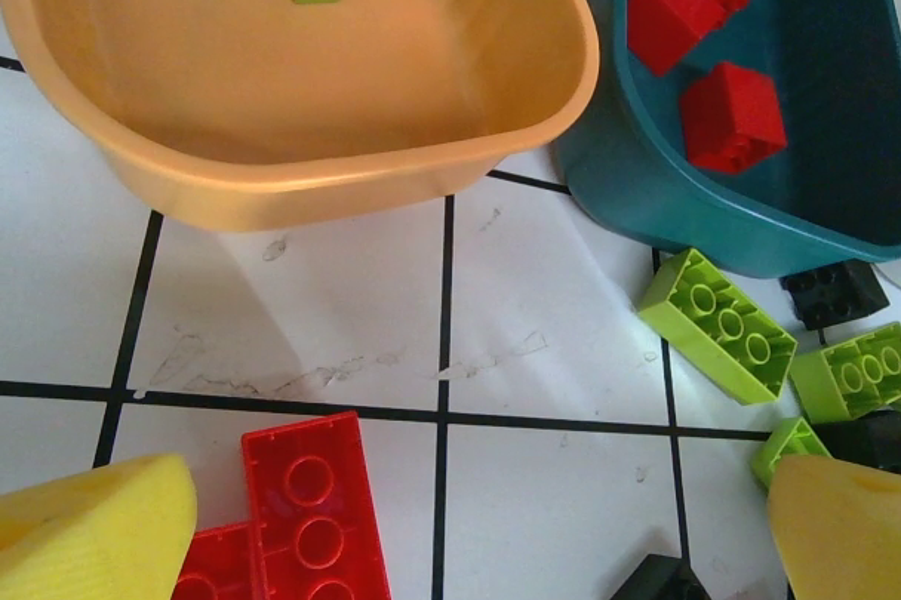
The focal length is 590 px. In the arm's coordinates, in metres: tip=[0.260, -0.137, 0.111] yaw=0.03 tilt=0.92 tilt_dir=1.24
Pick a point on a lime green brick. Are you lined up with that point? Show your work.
Lime green brick: pixel (697, 310)
Spot straight below the gripper: (357, 490)
Offset right in the picture: about 0.132 m
Offset up in the picture: about 0.068 m
Picture right, in the arm's axes = (cos(yaw), sin(yaw)) = (cos(0.03), sin(0.03)) = (1.000, 0.030)
Picture up, in the arm's axes = (-sin(yaw), cos(yaw)) = (-0.030, 1.000)
Move = offset right * picture right + offset up * picture up = 0.132 * (1.000, 0.030) + 0.068 * (-0.030, 1.000) = (0.130, 0.072) m
Goal = tip + move = (0.260, -0.137) + (0.130, 0.072) = (0.390, -0.065) m
Length of the move = sqrt(0.130^2 + 0.072^2) = 0.149 m
Lined up (within 0.02 m)? 0.149 >= 0.02, so no
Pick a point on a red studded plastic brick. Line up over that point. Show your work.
Red studded plastic brick: pixel (317, 544)
Spot straight below the gripper: (357, 490)
Offset right in the picture: about -0.009 m
Offset up in the picture: about -0.014 m
Picture right, in the arm's axes = (cos(yaw), sin(yaw)) = (cos(0.03), sin(0.03)) = (1.000, 0.030)
Picture up, in the arm's axes = (-sin(yaw), cos(yaw)) = (-0.030, 1.000)
Move = offset right * picture right + offset up * picture up = -0.009 * (1.000, 0.030) + (-0.014) * (-0.030, 1.000) = (-0.009, -0.014) m
Goal = tip + move = (0.260, -0.137) + (-0.009, -0.014) = (0.251, -0.151) m
Length of the move = sqrt((-0.009)^2 + (-0.014)^2) = 0.017 m
Lined up to begin with (within 0.02 m)? 0.017 < 0.02, so yes
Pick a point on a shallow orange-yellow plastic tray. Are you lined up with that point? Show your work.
Shallow orange-yellow plastic tray: pixel (248, 110)
Spot straight below the gripper: (357, 490)
Offset right in the picture: about -0.044 m
Offset up in the picture: about 0.126 m
Picture right, in the arm's axes = (cos(yaw), sin(yaw)) = (cos(0.03), sin(0.03)) = (1.000, 0.030)
Picture up, in the arm's axes = (-sin(yaw), cos(yaw)) = (-0.030, 1.000)
Move = offset right * picture right + offset up * picture up = -0.044 * (1.000, 0.030) + 0.126 * (-0.030, 1.000) = (-0.048, 0.125) m
Goal = tip + move = (0.260, -0.137) + (-0.048, 0.125) = (0.212, -0.012) m
Length of the move = sqrt((-0.048)^2 + 0.125^2) = 0.134 m
Lined up (within 0.02 m)? 0.134 >= 0.02, so no
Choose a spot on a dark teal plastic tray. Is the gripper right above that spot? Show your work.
Dark teal plastic tray: pixel (845, 193)
Spot straight below the gripper: (357, 490)
Offset right in the picture: about 0.221 m
Offset up in the picture: about 0.133 m
Picture right, in the arm's axes = (cos(yaw), sin(yaw)) = (cos(0.03), sin(0.03)) = (1.000, 0.030)
Picture up, in the arm's axes = (-sin(yaw), cos(yaw)) = (-0.030, 1.000)
Move = offset right * picture right + offset up * picture up = 0.221 * (1.000, 0.030) + 0.133 * (-0.030, 1.000) = (0.217, 0.140) m
Goal = tip + move = (0.260, -0.137) + (0.217, 0.140) = (0.477, 0.003) m
Length of the move = sqrt(0.217^2 + 0.140^2) = 0.258 m
Lined up (within 0.02 m)? 0.258 >= 0.02, so no
